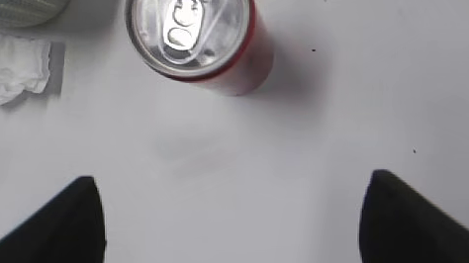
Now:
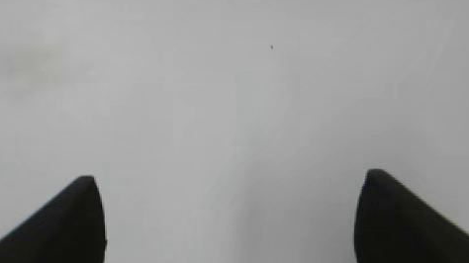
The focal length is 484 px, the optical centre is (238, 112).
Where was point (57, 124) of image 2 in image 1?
[207, 188]
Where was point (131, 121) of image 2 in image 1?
[271, 192]
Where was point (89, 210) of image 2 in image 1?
on the gripper
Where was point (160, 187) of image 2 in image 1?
[294, 258]
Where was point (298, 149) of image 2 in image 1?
hidden
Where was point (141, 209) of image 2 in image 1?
out of view
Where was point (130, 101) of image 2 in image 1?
[272, 174]
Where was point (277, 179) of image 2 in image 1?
out of view
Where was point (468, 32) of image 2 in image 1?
out of view
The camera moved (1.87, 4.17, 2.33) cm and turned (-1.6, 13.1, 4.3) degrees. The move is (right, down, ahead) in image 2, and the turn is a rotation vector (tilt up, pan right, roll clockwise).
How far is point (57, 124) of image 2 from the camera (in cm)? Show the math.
Same point in image 1: (207, 188)
Lens distortion: small
With the camera's turn undone = (207, 188) rotated by (1.6, -13.1, -4.3) degrees = (98, 183)
Parallax in y = 183 − 124 = 59 px
Pixels from centre = 183 − 112 = 71 px
Depth = (focal length × move down − pixels from centre × move ahead) / parallax = (484 × 4.17 − 71 × 2.33) / 59 = (2018.28 − 165.43) / 59 = 1852.85 / 59 = 31.4 cm
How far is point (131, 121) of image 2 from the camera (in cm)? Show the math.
Same point in image 1: (271, 192)
Lens distortion: small
With the camera's turn undone = (271, 192) rotated by (1.6, -13.1, -4.3) degrees = (165, 180)
Parallax in y = 180 − 121 = 59 px
Pixels from centre = 180 − 112 = 68 px
Depth = (focal length × move down − pixels from centre × move ahead) / parallax = (484 × 4.17 − 68 × 2.33) / 59 = (2018.28 − 158.44) / 59 = 1859.84 / 59 = 31.5 cm
